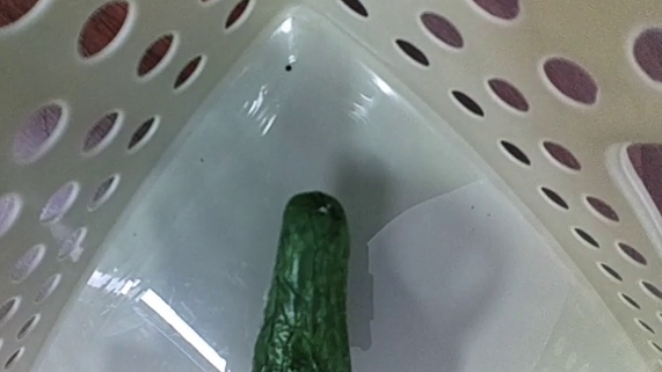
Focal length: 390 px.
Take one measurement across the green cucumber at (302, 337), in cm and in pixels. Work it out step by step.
True size ≈ 1.9 cm
Edge pixels: (257, 337), (347, 337)
Size in the image = 347 − 257 = 90 px
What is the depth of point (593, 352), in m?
0.101
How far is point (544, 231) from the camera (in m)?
0.093
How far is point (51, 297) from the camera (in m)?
0.085
